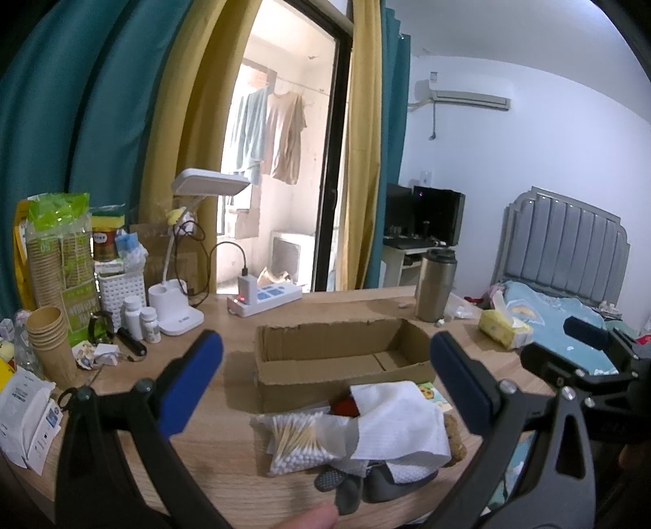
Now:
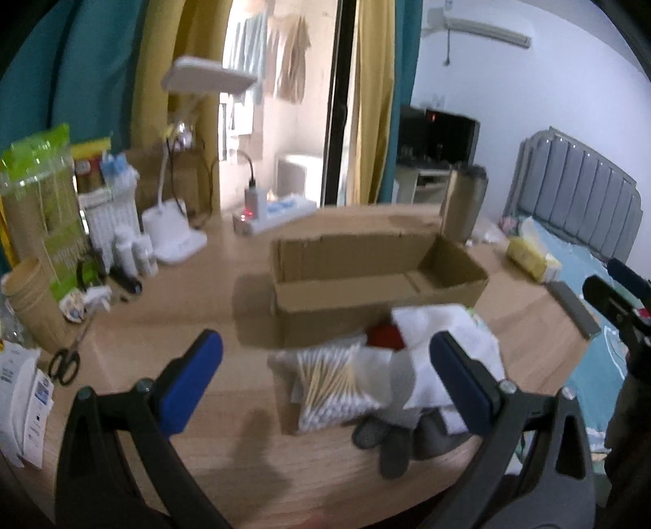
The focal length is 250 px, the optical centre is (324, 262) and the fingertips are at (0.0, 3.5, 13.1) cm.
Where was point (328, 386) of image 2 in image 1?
[294, 441]
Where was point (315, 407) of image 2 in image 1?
[284, 455]
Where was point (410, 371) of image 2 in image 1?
[357, 432]
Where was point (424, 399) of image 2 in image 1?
[370, 454]
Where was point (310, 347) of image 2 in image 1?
[283, 412]
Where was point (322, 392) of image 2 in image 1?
[290, 445]
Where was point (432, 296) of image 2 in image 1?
[389, 374]
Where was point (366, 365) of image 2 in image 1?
[326, 427]
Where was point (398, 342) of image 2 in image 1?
[354, 411]
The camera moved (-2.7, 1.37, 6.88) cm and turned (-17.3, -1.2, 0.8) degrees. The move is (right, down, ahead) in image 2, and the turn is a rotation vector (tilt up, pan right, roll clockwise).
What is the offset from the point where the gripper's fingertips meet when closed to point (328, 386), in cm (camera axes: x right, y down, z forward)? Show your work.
Same point in image 1: (294, 441)
Lens distortion: too large to triangulate
Depth by eye ≈ 18.3 cm
Right of the camera ≈ 0.3 cm
Down from the camera ≈ 9.9 cm
Offset = (right, down, depth) - fingertips = (0.3, 9.9, 18.3) - (0.0, 3.5, 13.1) = (0.3, 6.4, 5.2) cm
Would closing now pinch that exact spot? no
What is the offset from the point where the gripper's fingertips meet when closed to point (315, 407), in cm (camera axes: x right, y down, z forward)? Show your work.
Same point in image 1: (284, 455)
Lens distortion: too large to triangulate
Depth by eye ≈ 17.1 cm
Right of the camera ≈ -0.6 cm
Down from the camera ≈ 11.2 cm
Offset = (right, down, depth) - fingertips = (-0.6, 11.2, 17.1) - (0.0, 3.5, 13.1) = (-0.6, 7.7, 4.0) cm
Would closing now pinch that exact spot? no
